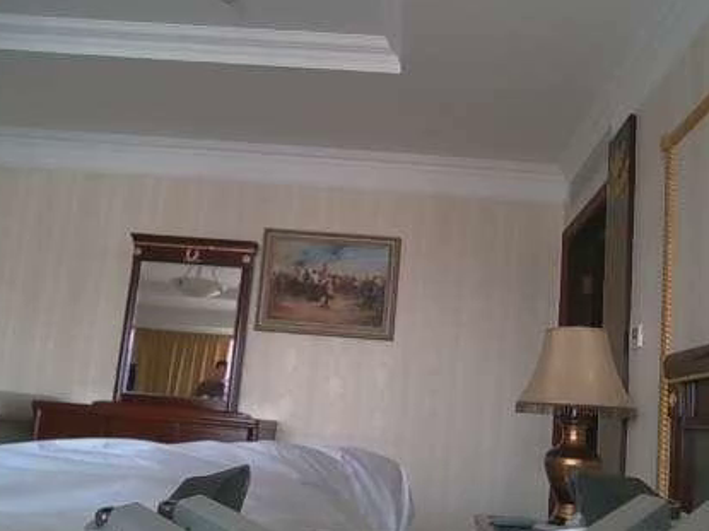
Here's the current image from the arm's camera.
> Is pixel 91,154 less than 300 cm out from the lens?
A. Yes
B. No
B
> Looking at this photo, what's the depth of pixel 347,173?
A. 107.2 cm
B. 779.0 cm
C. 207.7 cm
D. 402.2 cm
D
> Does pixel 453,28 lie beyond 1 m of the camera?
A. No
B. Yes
B
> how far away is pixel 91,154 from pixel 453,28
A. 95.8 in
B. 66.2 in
A
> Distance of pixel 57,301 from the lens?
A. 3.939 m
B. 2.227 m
A
